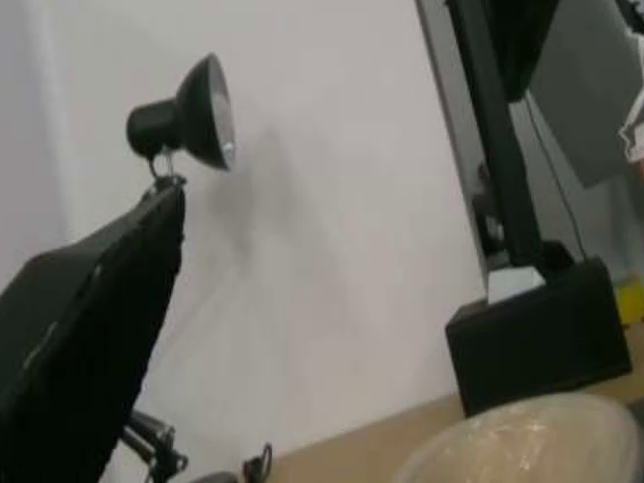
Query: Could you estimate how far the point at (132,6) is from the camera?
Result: Approximately 99.2 cm.
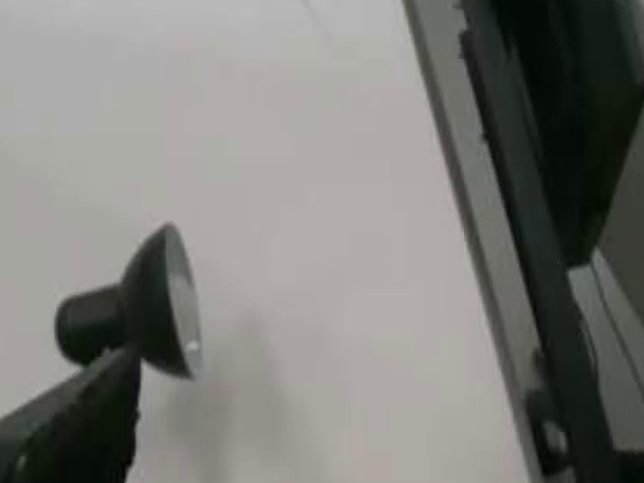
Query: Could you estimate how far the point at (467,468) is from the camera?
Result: Approximately 84.4 cm.
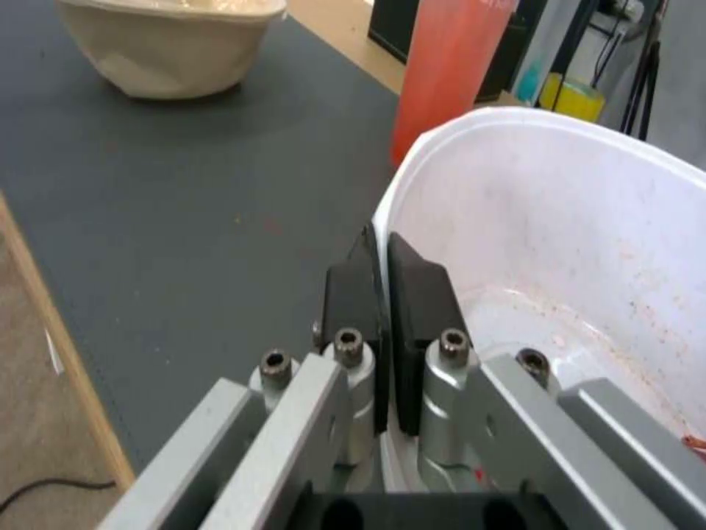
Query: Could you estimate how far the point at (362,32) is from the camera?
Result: Approximately 61.2 cm.
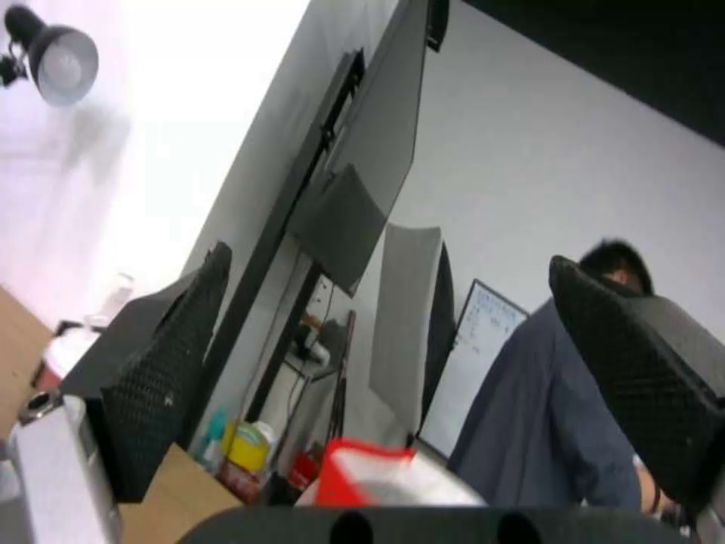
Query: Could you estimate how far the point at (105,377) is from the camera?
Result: Approximately 7.2 cm.
